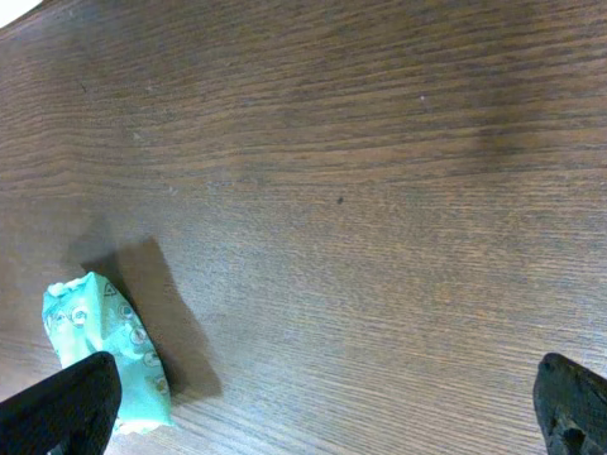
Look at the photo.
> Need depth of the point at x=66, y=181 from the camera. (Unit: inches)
11.2 inches
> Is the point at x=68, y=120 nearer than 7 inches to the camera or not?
no
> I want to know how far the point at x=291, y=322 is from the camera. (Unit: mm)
207 millimeters
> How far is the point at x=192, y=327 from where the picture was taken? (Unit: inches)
9.9 inches
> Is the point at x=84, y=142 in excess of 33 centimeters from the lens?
no
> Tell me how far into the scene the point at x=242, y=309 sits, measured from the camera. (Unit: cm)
22.3 centimeters
